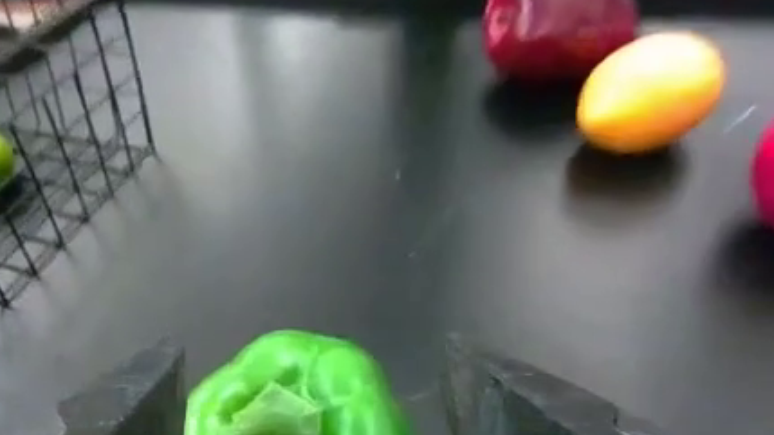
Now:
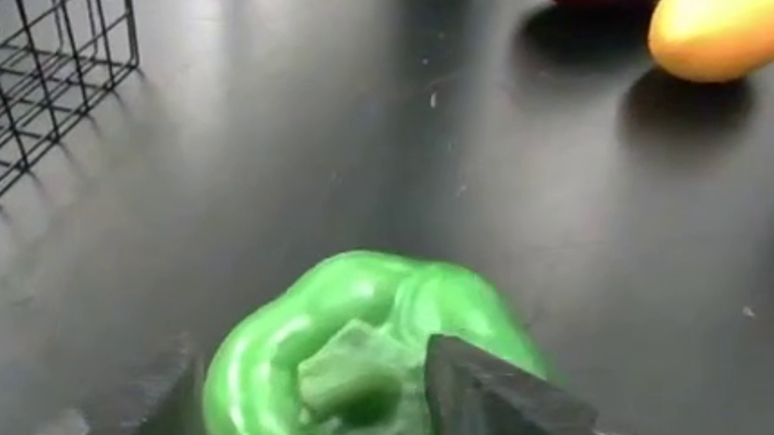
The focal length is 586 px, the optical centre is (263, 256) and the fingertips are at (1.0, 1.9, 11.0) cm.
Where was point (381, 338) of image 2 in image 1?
[290, 396]
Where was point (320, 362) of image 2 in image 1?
[248, 413]
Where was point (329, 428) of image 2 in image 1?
out of view
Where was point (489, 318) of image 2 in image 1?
[364, 383]
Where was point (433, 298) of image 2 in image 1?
[327, 367]
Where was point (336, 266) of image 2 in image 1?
[266, 341]
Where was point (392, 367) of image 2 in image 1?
[295, 416]
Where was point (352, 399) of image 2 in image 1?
out of view
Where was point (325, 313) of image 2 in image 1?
[255, 377]
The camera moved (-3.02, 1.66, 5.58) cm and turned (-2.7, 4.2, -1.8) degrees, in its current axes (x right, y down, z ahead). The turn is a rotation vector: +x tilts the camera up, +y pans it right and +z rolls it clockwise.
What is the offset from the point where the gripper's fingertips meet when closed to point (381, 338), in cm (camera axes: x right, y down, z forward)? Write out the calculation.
Same point in image 1: (290, 396)
Lens distortion: small
With the camera's turn undone = (290, 396) rotated by (2.7, -4.2, 1.8) degrees = (243, 367)
Parallax in x = 243 - 381 = -138 px
Pixels from centre = 243 - 263 = -20 px
Depth = (focal length * move right - pixels from centre * move ahead) / parallax = (586 * (-3.02) - (-20) * 5.58) / (-138) = (-1769.72 - (-111.6)) / (-138) = -1658.12 / (-138) = 12.0 cm
Right of the camera = (x - centre x) * depth / focal length = (381 - 263) * 12.0 / 586 = 2.4 cm
Down from the camera = (y - centre y) * depth / focal length = (338 - 256) * 12.0 / 586 = 1.7 cm
Offset = (right, down, depth) - fingertips = (2.4, 1.7, 12.0) - (1.0, 1.9, 11.0) = (1.4, -0.2, 1.0) cm
If I closed now, would that point be between the fingertips? maybe
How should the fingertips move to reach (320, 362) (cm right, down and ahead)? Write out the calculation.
Same point in image 1: (248, 413)
Lens distortion: small
With the camera's turn undone = (248, 413) rotated by (2.7, -4.2, 1.8) degrees = (201, 383)
Parallax in x = 201 - 320 = -119 px
Pixels from centre = 201 - 263 = -62 px
Depth = (focal length * move right - pixels from centre * move ahead) / parallax = (586 * (-3.02) - (-62) * 5.58) / (-119) = (-1769.72 - (-345.96)) / (-119) = -1423.76 / (-119) = 12.0 cm
Right of the camera = (x - centre x) * depth / focal length = (320 - 263) * 12.0 / 586 = 1.2 cm
Down from the camera = (y - centre y) * depth / focal length = (362 - 256) * 12.0 / 586 = 2.2 cm
Offset = (right, down, depth) - fingertips = (1.2, 2.2, 12.0) - (1.0, 1.9, 11.0) = (0.2, 0.3, 1.0) cm
If I closed now, would that point be between the fingertips? maybe
